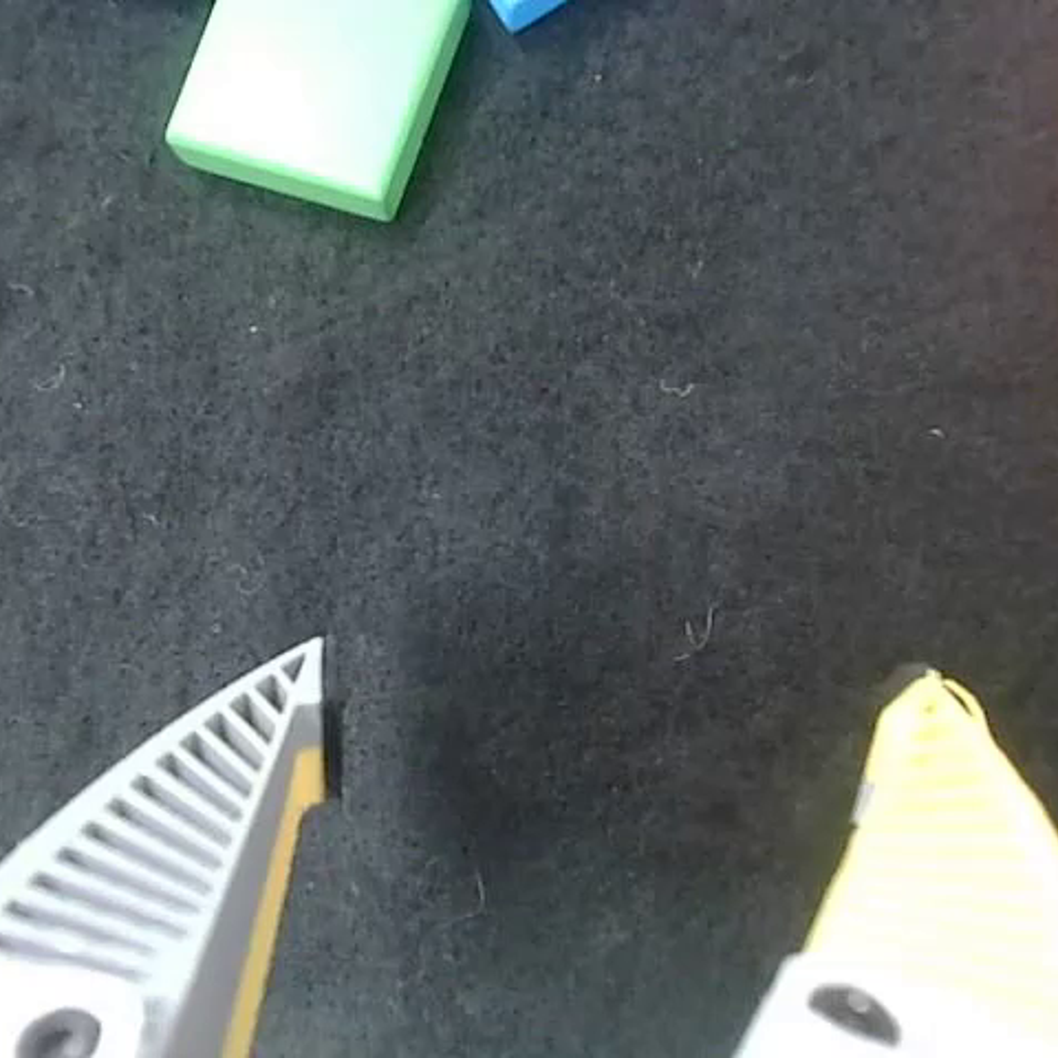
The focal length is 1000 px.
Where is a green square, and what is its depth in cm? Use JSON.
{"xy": [322, 100], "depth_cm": 14.1}
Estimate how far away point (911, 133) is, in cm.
13.4
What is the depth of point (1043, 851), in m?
0.085
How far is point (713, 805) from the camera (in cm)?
12.9
